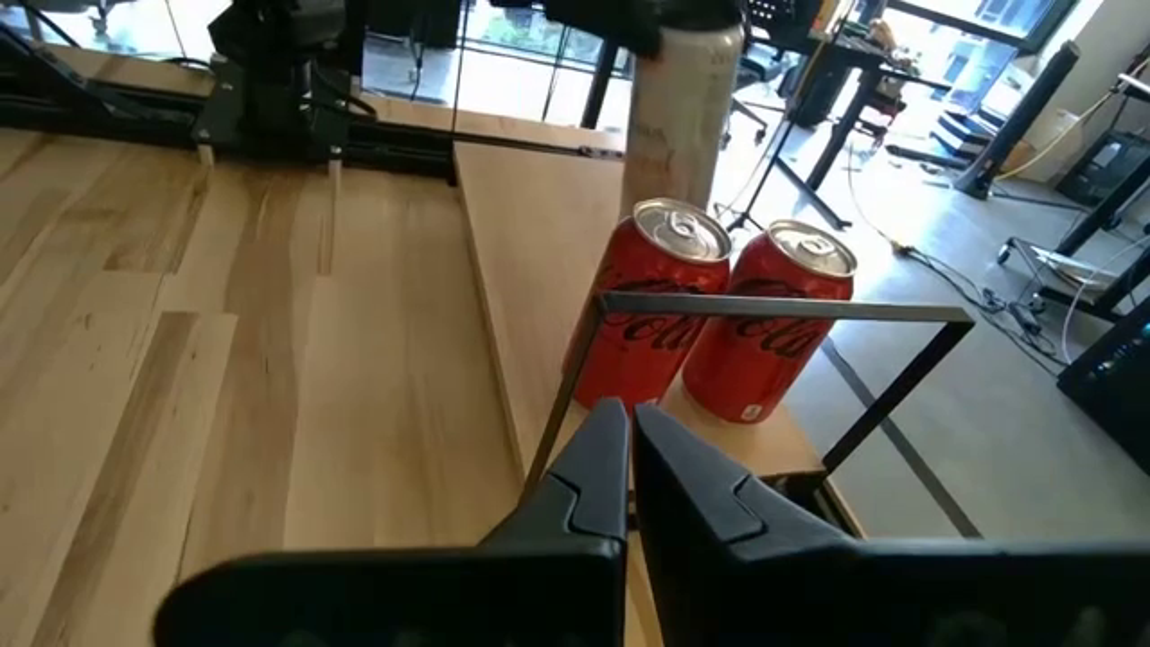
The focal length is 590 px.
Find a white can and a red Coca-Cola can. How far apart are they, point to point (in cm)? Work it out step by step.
White can: pixel (685, 79), depth ≈ 28.9 cm
Red Coca-Cola can: pixel (669, 248), depth ≈ 27.4 cm
Gap in the image plane ≈ 8.6 cm
Depth gap = 28.9 - 27.4 = 1.5 cm
Total distance = √(gap in the image plane² + depth gap²) = √(8.6² + 1.5²) = 8.7 cm
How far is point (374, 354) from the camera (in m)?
0.40
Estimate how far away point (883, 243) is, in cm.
300.1
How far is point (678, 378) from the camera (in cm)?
39.1
